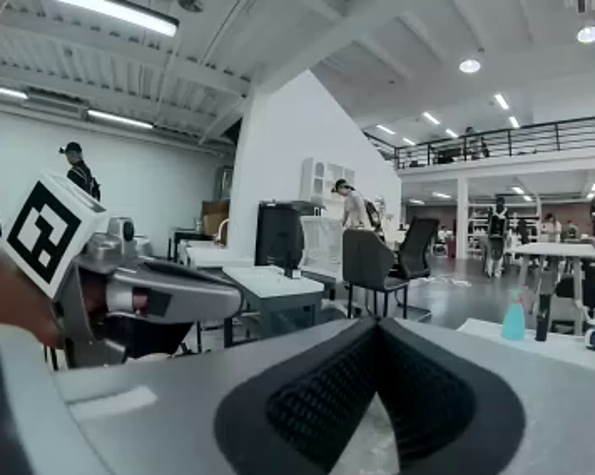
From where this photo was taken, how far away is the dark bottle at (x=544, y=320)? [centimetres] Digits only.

57.6

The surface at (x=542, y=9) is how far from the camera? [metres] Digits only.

2.192

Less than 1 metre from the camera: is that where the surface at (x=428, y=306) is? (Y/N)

N.

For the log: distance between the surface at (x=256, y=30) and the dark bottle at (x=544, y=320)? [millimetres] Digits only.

2897

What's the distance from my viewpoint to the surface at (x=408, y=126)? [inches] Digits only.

290.1

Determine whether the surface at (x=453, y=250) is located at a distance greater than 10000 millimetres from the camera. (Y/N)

N.

